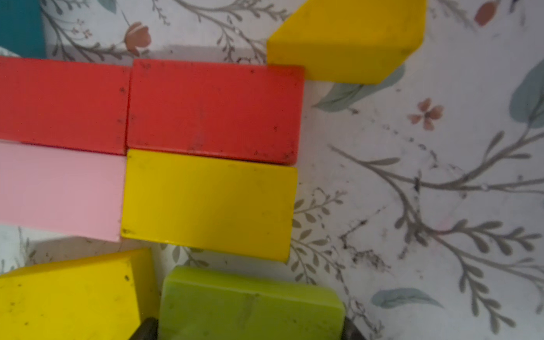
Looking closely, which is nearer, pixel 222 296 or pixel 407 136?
pixel 222 296

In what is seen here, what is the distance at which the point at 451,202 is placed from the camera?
10.1 cm

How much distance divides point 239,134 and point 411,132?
63 mm

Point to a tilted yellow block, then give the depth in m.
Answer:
(66, 305), 0.088 m

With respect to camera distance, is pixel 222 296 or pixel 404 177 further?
pixel 404 177

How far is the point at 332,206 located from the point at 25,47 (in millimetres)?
133

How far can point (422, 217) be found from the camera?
10.1 centimetres

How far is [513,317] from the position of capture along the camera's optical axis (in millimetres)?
100

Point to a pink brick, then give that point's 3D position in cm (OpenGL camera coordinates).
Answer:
(50, 189), at (-8.2, -0.7, -8.9)

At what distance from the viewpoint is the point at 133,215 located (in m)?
0.088

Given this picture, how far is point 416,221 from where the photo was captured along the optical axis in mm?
101

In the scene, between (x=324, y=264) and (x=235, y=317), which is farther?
(x=324, y=264)

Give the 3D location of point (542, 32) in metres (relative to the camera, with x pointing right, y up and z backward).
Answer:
(0.093, 0.044, -0.103)

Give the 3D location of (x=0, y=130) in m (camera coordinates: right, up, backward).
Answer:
(-0.103, 0.014, -0.089)

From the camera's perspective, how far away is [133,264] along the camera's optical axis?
0.091m

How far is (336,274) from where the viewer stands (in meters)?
0.101

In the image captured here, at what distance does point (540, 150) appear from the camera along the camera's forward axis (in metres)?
0.102

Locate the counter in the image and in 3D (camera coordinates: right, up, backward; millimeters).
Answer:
[482, 158], at (74, 3, -102)

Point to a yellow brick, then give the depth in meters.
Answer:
[206, 203], 0.088 meters

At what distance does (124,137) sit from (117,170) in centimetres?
1.1

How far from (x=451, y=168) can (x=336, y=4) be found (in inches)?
2.70

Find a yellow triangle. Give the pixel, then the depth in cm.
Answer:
(357, 26), 7.4 cm
